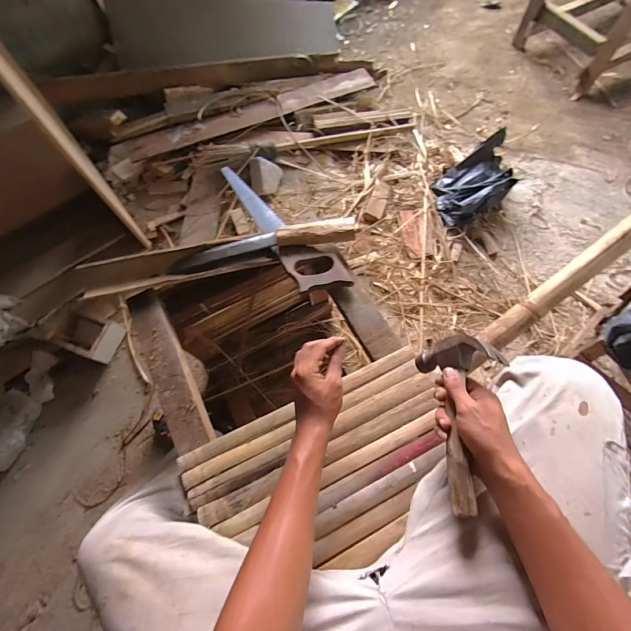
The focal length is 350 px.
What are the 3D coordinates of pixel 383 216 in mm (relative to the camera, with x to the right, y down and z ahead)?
(251, -361, 1265)

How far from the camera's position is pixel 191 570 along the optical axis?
17.48 inches

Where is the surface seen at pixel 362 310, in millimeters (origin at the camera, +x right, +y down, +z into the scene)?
(86, -10, 627)

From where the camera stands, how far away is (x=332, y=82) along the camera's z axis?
4.868 ft

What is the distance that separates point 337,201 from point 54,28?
4.128ft

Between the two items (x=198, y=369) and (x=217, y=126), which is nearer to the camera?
(x=198, y=369)

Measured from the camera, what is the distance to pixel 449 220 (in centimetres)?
124.3

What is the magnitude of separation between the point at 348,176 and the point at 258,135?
39.4 centimetres

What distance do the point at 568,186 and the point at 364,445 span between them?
1.405 metres

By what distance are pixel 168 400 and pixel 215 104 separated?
1.250 meters

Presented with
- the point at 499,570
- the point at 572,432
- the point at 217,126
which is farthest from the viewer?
the point at 217,126

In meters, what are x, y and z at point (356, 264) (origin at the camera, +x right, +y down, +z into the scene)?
(0.140, -0.171, 1.172)

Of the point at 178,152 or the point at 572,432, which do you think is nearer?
the point at 572,432

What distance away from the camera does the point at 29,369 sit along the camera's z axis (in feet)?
3.553

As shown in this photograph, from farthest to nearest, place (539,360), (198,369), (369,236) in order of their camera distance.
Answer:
(369,236)
(198,369)
(539,360)

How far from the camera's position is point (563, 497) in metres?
0.385

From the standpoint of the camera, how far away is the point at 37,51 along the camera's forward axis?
1.325 meters

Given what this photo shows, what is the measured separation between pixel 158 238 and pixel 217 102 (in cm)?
60.3

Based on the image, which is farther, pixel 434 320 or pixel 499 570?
pixel 434 320

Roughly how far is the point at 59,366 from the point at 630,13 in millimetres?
2398

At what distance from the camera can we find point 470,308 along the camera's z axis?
1.143m

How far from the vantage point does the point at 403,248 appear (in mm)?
1218

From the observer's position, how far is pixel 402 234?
4.077ft
